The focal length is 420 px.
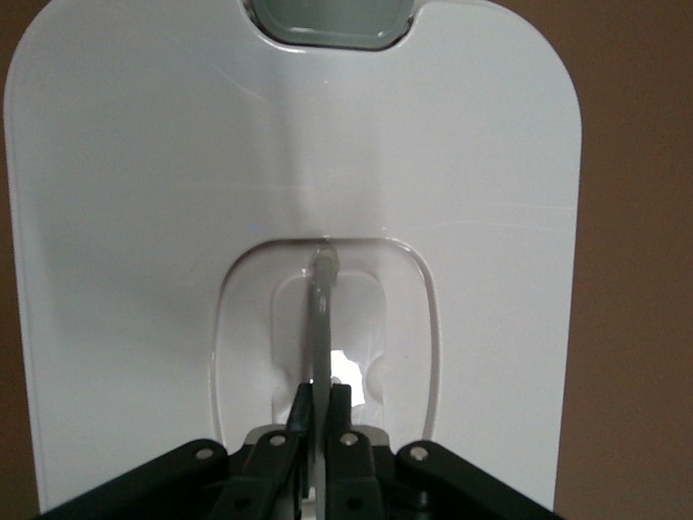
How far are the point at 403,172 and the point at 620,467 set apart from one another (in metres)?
0.34

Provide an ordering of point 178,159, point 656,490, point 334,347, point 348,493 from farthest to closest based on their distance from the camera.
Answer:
point 656,490, point 334,347, point 178,159, point 348,493

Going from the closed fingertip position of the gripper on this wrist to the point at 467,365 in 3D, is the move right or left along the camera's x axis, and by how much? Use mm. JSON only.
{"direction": "right", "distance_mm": 65}

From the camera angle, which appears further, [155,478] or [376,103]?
[376,103]

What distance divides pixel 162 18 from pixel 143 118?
37 millimetres

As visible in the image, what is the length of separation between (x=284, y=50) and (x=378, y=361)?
13.4 cm

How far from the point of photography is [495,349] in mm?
202

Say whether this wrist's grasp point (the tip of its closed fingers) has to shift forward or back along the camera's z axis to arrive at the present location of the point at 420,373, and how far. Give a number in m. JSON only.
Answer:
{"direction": "forward", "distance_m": 0.027}

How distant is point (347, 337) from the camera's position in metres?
0.18

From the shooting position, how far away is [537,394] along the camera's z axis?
22.2cm

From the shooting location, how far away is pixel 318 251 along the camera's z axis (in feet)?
0.57

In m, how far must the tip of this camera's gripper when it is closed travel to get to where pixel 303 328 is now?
0.04

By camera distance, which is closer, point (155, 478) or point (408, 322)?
point (155, 478)

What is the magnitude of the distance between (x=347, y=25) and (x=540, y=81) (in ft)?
0.29

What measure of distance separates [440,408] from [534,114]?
0.14 metres

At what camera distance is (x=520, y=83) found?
0.18 metres

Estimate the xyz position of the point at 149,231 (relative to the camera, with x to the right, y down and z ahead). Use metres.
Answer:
(-0.078, -0.013, 0.164)

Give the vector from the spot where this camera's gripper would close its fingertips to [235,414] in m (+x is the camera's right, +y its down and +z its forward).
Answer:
(-0.039, 0.003, 0.017)

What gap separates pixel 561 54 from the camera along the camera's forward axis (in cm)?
21.7

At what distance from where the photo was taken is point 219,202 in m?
0.17

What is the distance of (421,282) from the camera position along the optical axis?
0.604ft

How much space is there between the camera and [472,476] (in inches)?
3.98

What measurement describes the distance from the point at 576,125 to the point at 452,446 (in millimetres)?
163

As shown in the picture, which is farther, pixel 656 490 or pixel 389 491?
pixel 656 490

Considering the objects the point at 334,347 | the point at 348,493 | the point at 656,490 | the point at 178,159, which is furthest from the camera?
the point at 656,490

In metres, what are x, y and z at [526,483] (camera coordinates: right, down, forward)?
(0.100, 0.124, 0.236)

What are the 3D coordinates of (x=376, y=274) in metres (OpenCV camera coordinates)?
(0.011, 0.004, 0.180)
